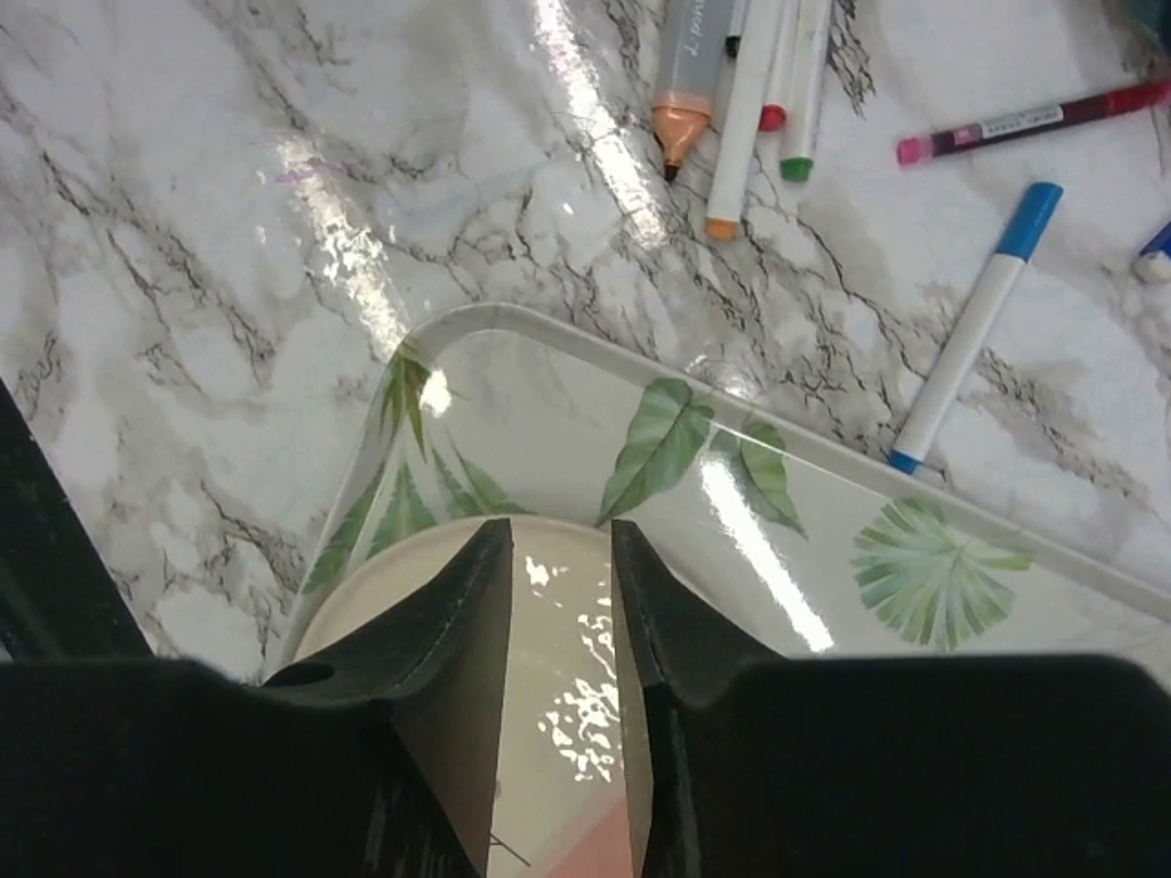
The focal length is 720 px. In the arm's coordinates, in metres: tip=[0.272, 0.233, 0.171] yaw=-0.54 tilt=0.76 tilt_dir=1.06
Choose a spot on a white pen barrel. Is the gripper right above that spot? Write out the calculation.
White pen barrel: at (1001, 269)
Going straight down, the gripper lands at: (587, 449)
Gap right in the picture ≈ 0.162 m
Gap up in the picture ≈ 0.069 m
Picture right, in the arm's axes = (cos(yaw), sin(yaw)) = (cos(-0.54), sin(-0.54)) = (0.858, -0.514)
Picture up, in the arm's axes = (-sin(yaw), cos(yaw)) = (0.514, 0.858)
Move = gap right × picture right + gap up × picture up = 0.162 × (0.858, -0.514) + 0.069 × (0.514, 0.858) = (0.174, -0.024) m
New position = tip + move = (0.272, 0.233) + (0.174, -0.024) = (0.446, 0.209) m
Distance to move = √(0.174² + (-0.024)²) = 0.176 m
Lined up (within 0.02 m)? 0.176 ≥ 0.02, so no
